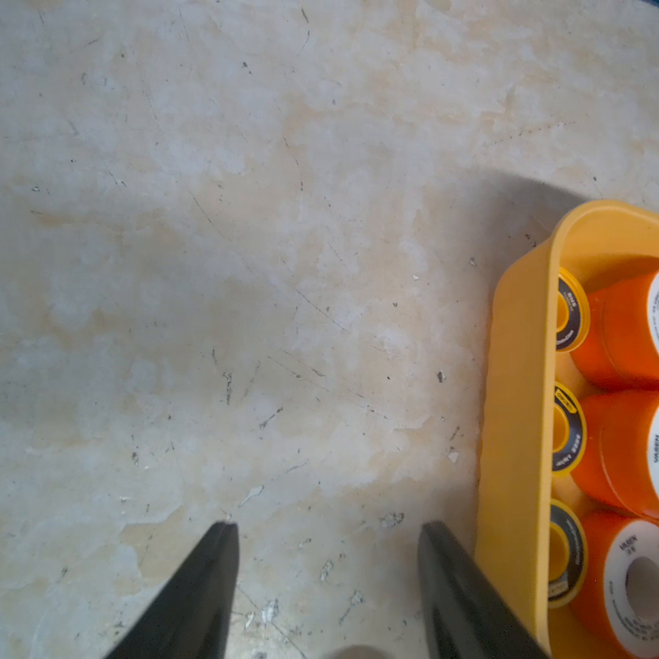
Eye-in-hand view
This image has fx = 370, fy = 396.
[request] If this photo were printed on thin paper and viewed from the back against a light, which side would the yellow spool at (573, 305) be on, right or left?
[reply] left
[request] If this photo were cut into a left photo and a right photo, which one, right or left, would the yellow spool mostly be missing from?
[reply] left
[request] During a left-to-right gripper sweep in the camera's view, is the sealing tape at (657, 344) reached before or after the gripper's present spot?
[reply] after
